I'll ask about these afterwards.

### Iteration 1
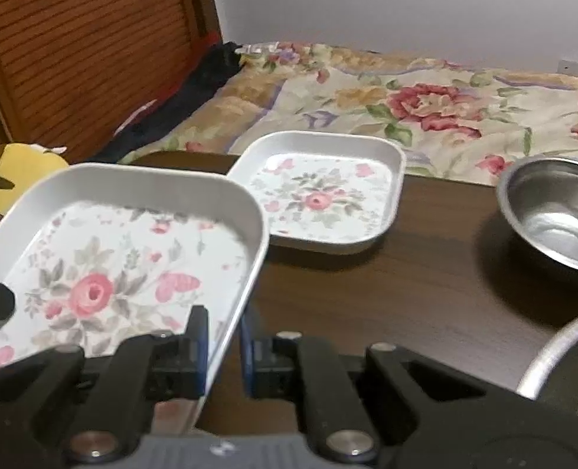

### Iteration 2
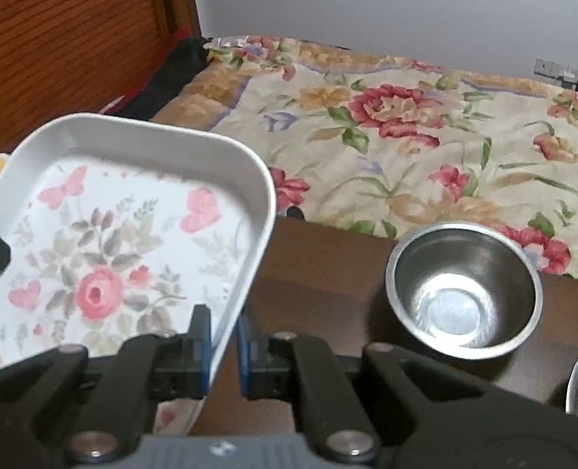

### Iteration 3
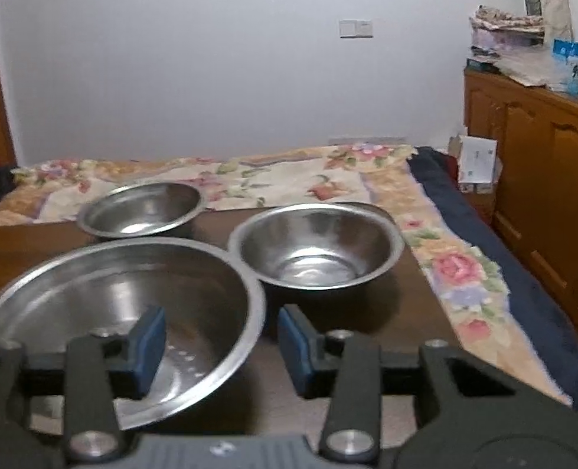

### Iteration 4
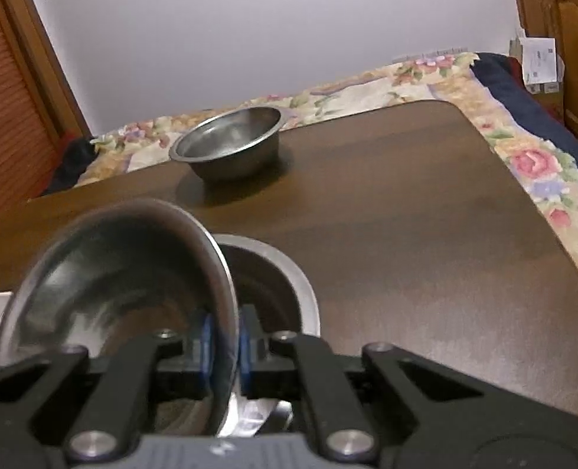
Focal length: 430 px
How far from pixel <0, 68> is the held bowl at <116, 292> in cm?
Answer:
Straight line: 134 centimetres.
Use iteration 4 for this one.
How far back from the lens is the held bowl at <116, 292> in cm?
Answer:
Somewhere near 18 centimetres.
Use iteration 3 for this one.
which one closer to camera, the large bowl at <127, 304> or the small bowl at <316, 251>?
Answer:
The large bowl is closer to the camera.
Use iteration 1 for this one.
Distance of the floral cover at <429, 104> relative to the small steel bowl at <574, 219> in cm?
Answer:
Around 83 centimetres.
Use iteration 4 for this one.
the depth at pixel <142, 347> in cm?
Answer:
Its depth is about 10 centimetres.
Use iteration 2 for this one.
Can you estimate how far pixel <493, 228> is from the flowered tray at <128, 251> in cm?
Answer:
roughly 76 centimetres
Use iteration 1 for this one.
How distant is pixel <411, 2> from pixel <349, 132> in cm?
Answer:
Looks like 118 centimetres.
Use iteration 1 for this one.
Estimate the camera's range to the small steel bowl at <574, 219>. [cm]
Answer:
Around 30 centimetres.
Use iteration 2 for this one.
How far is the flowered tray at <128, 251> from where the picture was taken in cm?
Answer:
Roughly 18 centimetres.
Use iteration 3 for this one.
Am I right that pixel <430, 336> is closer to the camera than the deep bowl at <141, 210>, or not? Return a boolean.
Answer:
True
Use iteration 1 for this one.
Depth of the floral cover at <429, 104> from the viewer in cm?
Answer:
105 centimetres or so.
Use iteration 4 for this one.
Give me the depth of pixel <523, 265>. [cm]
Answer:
23 centimetres.
